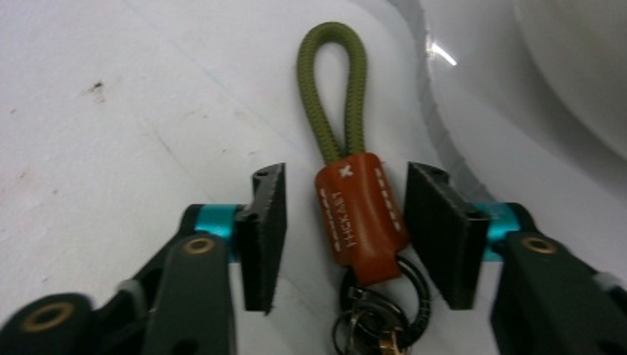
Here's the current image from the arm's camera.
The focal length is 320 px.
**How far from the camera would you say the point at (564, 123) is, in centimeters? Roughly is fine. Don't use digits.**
Ten centimetres

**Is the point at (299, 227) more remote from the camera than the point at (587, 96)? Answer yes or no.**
Yes

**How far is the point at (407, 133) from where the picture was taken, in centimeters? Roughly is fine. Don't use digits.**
Twelve centimetres

